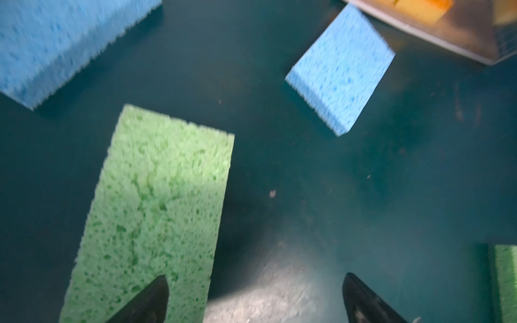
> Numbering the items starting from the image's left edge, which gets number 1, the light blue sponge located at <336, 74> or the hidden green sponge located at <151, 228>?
the hidden green sponge
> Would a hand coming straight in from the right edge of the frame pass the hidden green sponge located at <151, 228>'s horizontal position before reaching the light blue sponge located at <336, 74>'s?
no
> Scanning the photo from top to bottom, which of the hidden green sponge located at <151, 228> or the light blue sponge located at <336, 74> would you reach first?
the light blue sponge
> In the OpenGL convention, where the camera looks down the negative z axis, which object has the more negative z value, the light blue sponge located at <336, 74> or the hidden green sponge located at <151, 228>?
the light blue sponge
